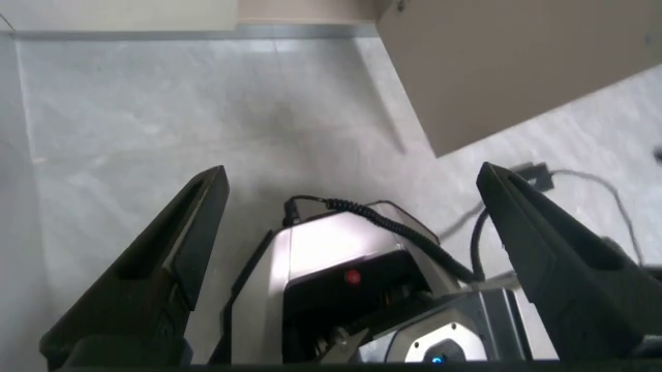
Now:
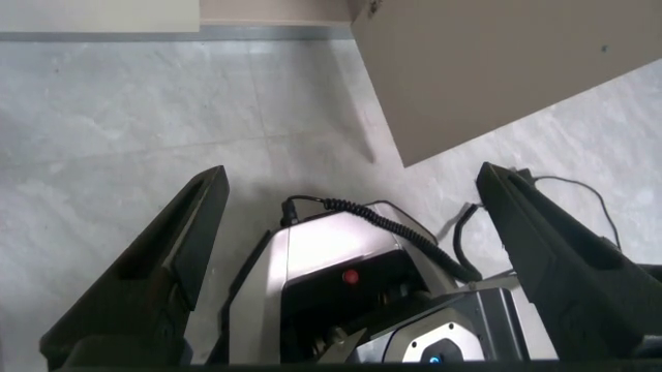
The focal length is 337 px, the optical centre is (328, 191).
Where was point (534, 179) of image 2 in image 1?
[550, 174]
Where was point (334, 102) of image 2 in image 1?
[358, 99]
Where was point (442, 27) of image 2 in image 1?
[471, 25]
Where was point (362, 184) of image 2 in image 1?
[386, 178]
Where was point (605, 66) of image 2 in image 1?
[638, 61]
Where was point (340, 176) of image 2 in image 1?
[365, 170]
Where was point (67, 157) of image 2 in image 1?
[110, 151]
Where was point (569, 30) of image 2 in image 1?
[602, 27]
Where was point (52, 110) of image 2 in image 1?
[95, 105]
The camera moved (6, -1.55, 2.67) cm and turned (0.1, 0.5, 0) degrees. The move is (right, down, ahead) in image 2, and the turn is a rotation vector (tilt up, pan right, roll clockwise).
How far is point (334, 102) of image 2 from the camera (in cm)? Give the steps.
Match in image 1: (358, 99)
Lens distortion: small
Without the rotation = (358, 99) rotated by (-0.1, -0.5, 0) degrees = (355, 100)
Shift in x = 355 - 334 = 21 px
Pixels from centre = 355 - 328 = 27 px
Depth = (focal length * move right - pixels from centre * move ahead) / shift = (337 * 6 - 27 * 2.67) / 21 = (2022 - 72.09) / 21 = 1949.91 / 21 = 92.9 cm
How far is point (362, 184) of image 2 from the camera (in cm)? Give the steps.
Match in image 1: (386, 178)
Lens distortion: small
Without the rotation = (386, 178) rotated by (-0.1, -0.5, 0) degrees = (383, 179)
Shift in x = 383 - 362 = 21 px
Pixels from centre = 383 - 328 = 55 px
Depth = (focal length * move right - pixels from centre * move ahead) / shift = (337 * 6 - 55 * 2.67) / 21 = (2022 - 146.85) / 21 = 1875.15 / 21 = 89.3 cm
